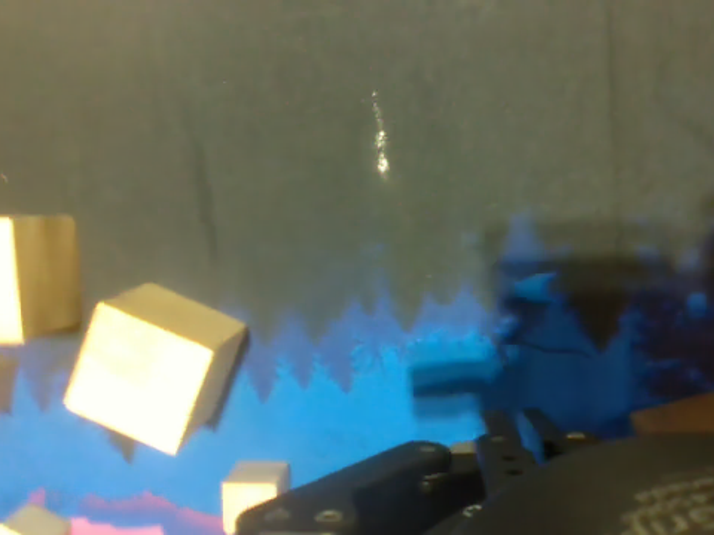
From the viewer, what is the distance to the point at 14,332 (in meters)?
0.343

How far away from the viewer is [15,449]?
1.358ft

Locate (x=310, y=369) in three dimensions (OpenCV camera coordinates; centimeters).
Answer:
(-2.7, 5.9, 39.0)

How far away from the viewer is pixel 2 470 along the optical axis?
416mm

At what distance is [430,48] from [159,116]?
15.5 centimetres

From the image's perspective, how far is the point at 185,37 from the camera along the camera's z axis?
1.242 feet

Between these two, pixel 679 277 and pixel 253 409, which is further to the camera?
pixel 253 409

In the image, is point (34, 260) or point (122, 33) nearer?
point (34, 260)

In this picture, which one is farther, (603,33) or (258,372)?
(258,372)

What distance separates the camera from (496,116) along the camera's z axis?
0.366m

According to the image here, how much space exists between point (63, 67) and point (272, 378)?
0.209m

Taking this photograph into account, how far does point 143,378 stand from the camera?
13.30 inches

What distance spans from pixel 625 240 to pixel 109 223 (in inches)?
11.43

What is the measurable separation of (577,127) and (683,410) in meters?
0.166

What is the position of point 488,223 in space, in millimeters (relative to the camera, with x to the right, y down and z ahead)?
(73, -25, 371)

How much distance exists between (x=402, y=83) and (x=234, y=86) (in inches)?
3.66

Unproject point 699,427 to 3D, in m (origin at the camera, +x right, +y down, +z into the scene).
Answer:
(0.178, 0.083, 0.340)

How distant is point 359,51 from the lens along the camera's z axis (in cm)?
37.0

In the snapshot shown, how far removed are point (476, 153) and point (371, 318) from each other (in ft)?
0.361

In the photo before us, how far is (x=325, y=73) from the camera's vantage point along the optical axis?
0.373m

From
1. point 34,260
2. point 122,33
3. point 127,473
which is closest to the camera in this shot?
point 34,260

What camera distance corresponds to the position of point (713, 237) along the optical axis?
1.178ft

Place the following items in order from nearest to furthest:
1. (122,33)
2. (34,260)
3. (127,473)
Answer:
(34,260)
(122,33)
(127,473)
